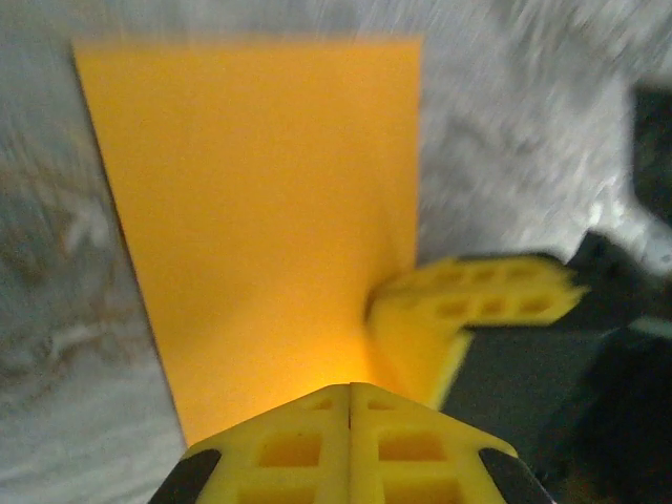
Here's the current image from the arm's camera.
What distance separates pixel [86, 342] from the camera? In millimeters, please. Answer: About 86 millimeters from the camera.
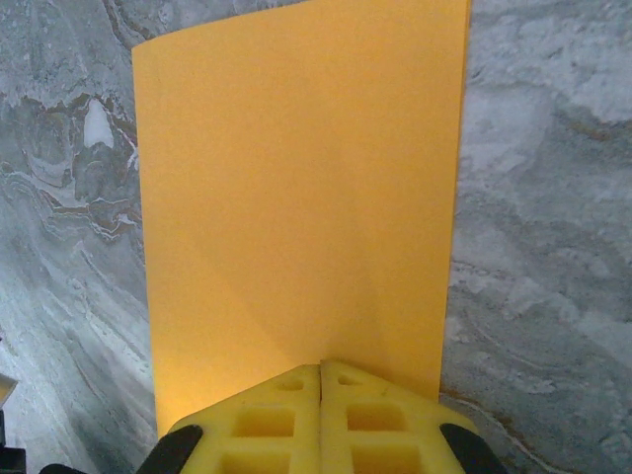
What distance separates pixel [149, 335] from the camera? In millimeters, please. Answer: About 139 millimeters from the camera.
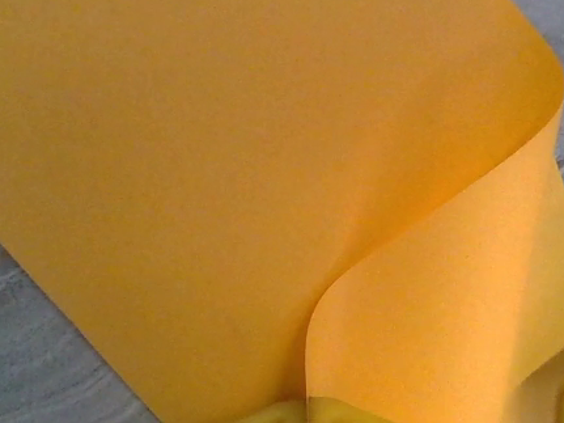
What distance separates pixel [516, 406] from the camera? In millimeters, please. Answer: About 115 millimeters from the camera.
